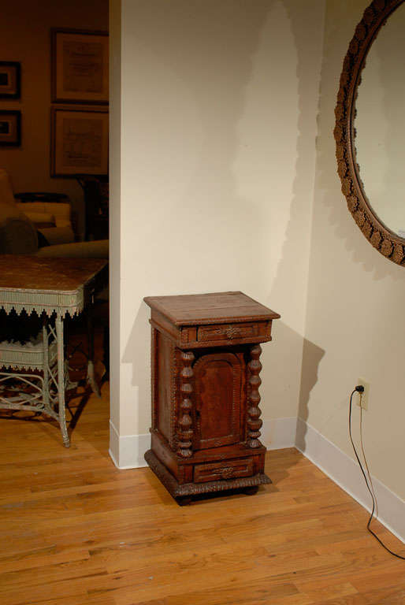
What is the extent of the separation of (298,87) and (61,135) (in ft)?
14.9

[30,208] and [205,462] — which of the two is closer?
[205,462]

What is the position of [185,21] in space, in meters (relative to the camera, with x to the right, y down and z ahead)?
(-0.07, -1.09, 2.46)

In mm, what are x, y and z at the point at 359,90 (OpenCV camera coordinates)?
(592, -800, 2385)

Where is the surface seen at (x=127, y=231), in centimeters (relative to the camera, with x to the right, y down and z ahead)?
(-30, -29, 256)

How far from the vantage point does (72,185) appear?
6.90 metres

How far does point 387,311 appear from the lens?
2328 millimetres

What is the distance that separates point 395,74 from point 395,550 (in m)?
1.65

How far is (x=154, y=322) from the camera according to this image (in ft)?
8.46

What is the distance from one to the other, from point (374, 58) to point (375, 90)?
0.11 meters

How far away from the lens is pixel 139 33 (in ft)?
7.91

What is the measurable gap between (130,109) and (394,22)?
1.00 m

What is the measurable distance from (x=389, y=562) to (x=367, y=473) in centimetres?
38

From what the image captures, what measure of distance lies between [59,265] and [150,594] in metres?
1.78

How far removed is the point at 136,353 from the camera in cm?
270

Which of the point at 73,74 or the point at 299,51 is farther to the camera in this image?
the point at 73,74

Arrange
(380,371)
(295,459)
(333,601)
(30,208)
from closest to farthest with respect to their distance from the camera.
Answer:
(333,601), (380,371), (295,459), (30,208)

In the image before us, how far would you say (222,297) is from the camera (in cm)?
266

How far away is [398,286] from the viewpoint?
2258 millimetres

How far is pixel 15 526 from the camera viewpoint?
2309 mm

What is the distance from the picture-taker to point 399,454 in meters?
2.28

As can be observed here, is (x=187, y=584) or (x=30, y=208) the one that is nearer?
(x=187, y=584)

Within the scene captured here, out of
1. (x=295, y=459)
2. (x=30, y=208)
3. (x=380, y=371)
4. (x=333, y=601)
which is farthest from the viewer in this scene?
(x=30, y=208)
